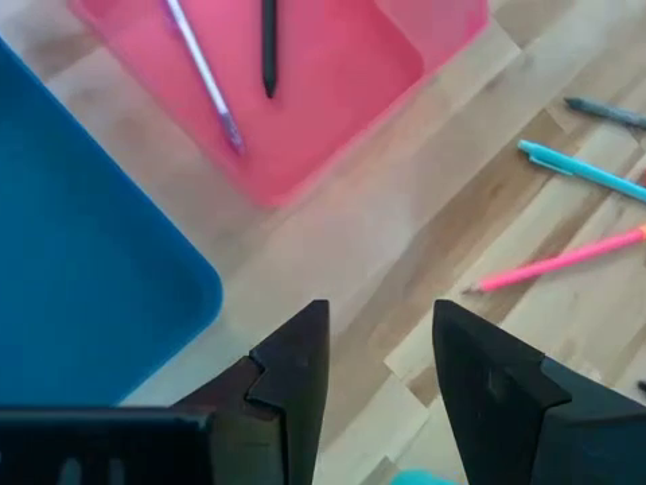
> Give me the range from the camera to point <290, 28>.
30.4 cm
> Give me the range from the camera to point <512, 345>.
7.8 cm
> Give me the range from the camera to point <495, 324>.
30.2 cm
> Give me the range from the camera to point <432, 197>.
30.6 cm
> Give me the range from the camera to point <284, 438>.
5.6 cm
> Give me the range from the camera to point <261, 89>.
29.4 cm
